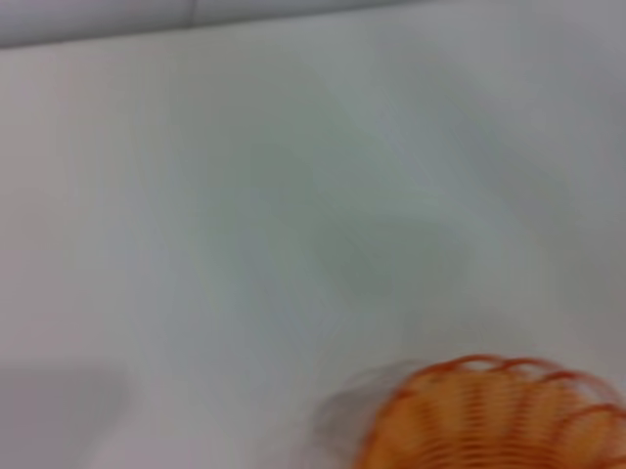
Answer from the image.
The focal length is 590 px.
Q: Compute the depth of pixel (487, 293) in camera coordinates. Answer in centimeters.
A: 36.5
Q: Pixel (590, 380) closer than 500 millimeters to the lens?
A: yes
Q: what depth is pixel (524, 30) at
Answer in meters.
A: 0.524
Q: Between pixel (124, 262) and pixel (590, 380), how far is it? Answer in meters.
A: 0.275
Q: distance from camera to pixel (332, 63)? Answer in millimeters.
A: 421
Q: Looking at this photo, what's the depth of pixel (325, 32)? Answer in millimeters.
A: 434
